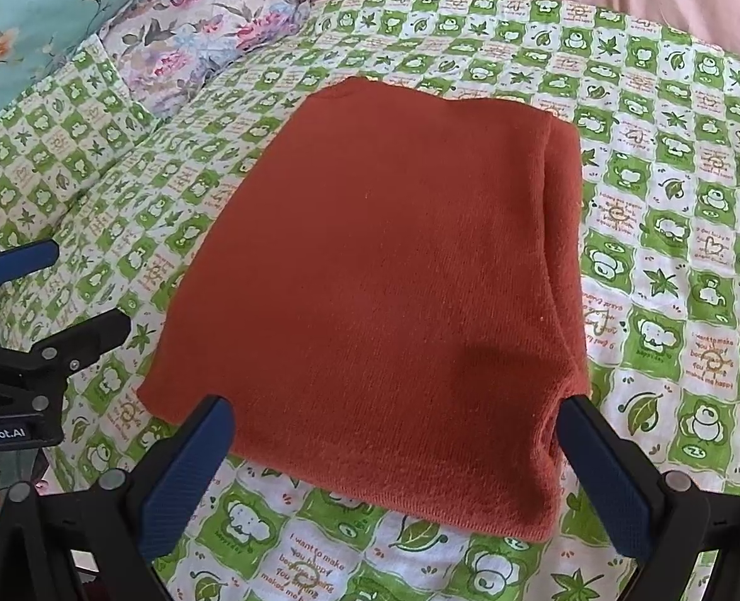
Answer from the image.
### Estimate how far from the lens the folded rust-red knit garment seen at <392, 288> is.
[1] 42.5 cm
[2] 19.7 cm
2

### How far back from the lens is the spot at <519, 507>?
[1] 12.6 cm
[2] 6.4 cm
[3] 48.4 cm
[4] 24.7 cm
1

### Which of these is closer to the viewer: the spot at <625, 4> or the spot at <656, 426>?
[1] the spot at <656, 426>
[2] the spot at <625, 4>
1

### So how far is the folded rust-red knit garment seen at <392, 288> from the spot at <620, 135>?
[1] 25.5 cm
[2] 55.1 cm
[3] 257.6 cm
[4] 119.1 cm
1

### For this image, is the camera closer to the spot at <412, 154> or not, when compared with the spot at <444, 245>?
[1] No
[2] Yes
1

